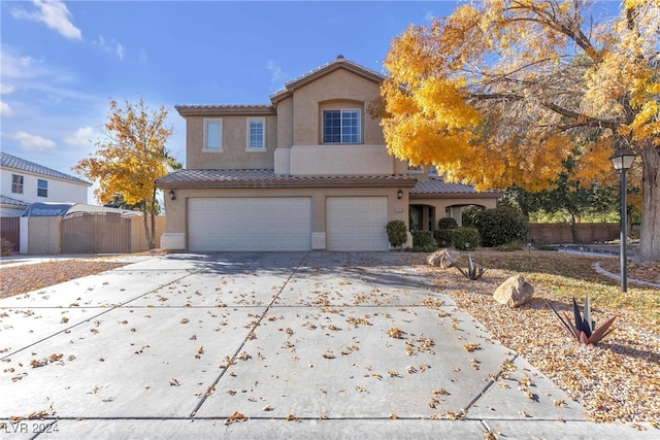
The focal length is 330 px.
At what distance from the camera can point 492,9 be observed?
849 centimetres

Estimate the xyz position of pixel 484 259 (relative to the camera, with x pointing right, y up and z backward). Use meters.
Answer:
(5.30, -1.35, -11.49)

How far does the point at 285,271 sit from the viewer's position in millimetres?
9875

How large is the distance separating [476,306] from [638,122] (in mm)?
5459

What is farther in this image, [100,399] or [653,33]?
[653,33]

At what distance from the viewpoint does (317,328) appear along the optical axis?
5.17 meters

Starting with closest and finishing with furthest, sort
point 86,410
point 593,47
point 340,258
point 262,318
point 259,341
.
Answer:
point 86,410, point 259,341, point 262,318, point 593,47, point 340,258

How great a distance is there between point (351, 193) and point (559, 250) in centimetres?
988

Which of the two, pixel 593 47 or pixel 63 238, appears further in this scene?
pixel 63 238

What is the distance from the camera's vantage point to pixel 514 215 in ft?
54.0

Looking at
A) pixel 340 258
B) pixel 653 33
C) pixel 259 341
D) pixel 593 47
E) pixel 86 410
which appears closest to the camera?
pixel 86 410

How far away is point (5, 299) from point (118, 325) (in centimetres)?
381

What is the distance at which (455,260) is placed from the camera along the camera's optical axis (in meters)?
10.3

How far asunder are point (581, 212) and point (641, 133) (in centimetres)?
2109

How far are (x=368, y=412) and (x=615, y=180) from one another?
19.8 metres

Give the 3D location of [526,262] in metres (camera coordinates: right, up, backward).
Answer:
(6.35, -1.37, -10.80)

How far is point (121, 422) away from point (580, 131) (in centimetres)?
1321

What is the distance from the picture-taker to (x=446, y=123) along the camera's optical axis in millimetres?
9414

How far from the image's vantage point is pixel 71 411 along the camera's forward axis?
3090 mm

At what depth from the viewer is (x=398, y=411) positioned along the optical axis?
3.06 metres

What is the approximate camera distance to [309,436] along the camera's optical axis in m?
2.76

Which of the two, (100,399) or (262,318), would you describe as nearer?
(100,399)

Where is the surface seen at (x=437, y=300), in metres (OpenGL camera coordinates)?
(2.13, -1.59, -6.62)
